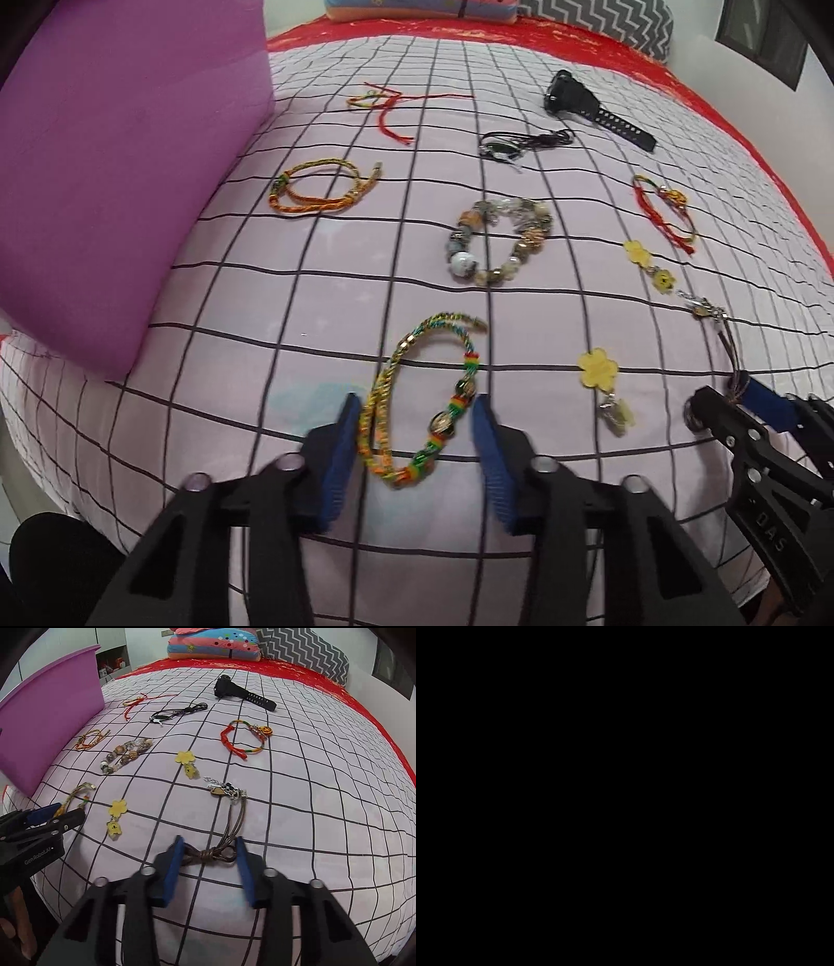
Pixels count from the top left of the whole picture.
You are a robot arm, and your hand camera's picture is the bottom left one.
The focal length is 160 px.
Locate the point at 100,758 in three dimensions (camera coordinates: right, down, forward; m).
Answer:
(-0.154, -0.067, 0.181)

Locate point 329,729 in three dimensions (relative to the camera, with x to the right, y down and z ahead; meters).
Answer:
(0.247, -0.154, 0.229)

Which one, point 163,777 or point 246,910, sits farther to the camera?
point 163,777

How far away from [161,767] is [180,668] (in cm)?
61.9

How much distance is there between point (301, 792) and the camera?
14.6 cm

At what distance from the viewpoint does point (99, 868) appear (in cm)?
10.7

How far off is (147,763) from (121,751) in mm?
59

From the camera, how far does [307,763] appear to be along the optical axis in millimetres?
169

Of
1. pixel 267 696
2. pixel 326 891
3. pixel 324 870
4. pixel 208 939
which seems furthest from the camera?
pixel 267 696

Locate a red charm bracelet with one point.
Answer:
[244,739]

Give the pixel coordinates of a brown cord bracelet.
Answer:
(229,831)

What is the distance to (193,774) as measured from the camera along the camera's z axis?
156 mm

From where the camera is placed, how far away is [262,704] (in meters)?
0.258

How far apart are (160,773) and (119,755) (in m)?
0.081

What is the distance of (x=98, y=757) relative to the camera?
0.182 meters

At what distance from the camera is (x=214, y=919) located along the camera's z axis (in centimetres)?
9.1

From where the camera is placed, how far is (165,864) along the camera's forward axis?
0.084 metres

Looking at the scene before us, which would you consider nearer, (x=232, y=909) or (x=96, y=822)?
(x=232, y=909)
